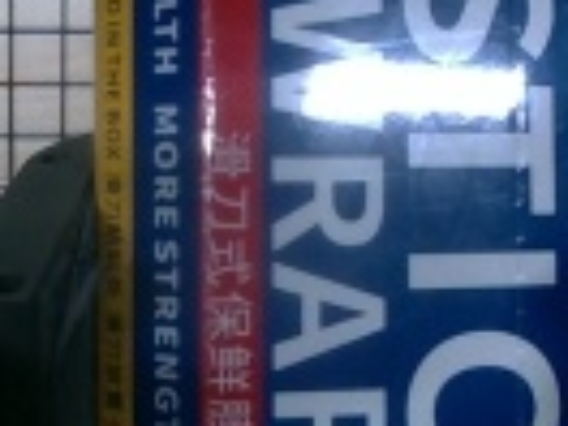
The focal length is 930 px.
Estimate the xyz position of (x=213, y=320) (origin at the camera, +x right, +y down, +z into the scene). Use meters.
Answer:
(-0.005, 0.008, 0.068)

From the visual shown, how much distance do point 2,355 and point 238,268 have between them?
0.059 feet

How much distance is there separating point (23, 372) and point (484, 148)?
3.8 cm

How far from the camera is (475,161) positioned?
0.235ft

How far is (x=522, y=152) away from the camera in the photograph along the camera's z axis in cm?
7.3

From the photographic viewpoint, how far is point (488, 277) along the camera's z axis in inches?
2.85

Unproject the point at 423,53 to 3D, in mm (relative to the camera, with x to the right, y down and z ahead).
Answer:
(11, -12, 70)

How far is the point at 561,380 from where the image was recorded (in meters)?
0.075

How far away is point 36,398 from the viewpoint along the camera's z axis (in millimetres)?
68

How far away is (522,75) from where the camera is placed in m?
0.072

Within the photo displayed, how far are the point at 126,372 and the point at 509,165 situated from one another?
0.109 feet

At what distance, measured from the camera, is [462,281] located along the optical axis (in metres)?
0.072

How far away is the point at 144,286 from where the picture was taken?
69 mm

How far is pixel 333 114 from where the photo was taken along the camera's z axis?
0.226 ft

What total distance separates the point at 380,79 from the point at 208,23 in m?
0.014

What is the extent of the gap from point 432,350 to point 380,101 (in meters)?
0.019

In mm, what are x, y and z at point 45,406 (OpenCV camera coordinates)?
(-17, 14, 68)
